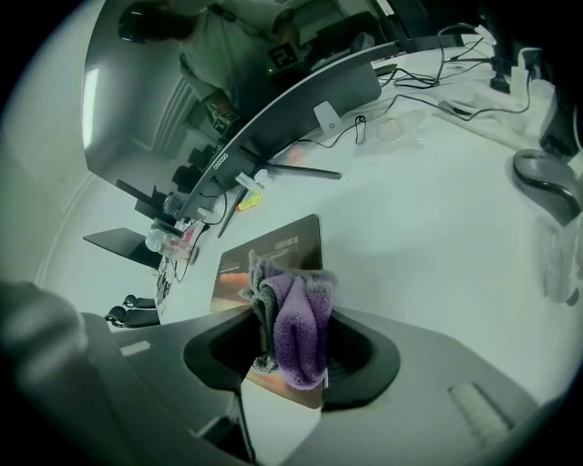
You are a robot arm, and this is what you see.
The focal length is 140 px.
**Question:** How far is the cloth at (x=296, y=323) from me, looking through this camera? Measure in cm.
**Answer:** Maybe 7.2 cm.

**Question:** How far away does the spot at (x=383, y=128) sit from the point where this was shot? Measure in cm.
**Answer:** Roughly 14.9 cm.

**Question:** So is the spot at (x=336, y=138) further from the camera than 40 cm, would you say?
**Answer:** Nope.

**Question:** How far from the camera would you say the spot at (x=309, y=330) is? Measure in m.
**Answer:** Around 0.070 m.

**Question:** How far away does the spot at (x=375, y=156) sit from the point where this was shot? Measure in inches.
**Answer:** Around 5.7 in.

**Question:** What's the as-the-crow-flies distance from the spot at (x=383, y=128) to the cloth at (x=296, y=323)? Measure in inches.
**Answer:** Just about 10.2 in.

